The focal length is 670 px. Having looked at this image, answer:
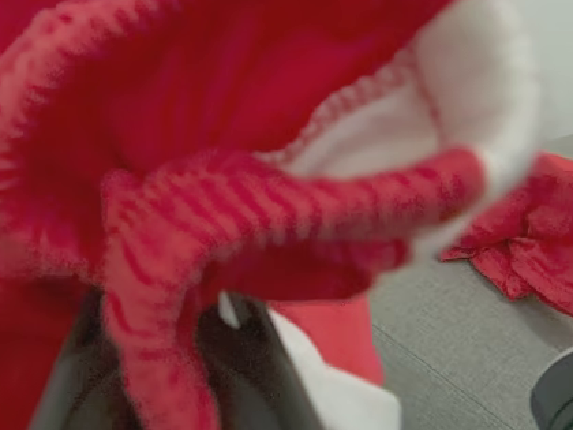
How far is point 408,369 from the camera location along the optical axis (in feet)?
1.823

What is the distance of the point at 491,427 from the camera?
51.7 cm

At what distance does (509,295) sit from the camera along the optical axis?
59.3 cm

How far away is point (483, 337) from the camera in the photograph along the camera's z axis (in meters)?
0.565

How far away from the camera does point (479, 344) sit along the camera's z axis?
56.1 centimetres
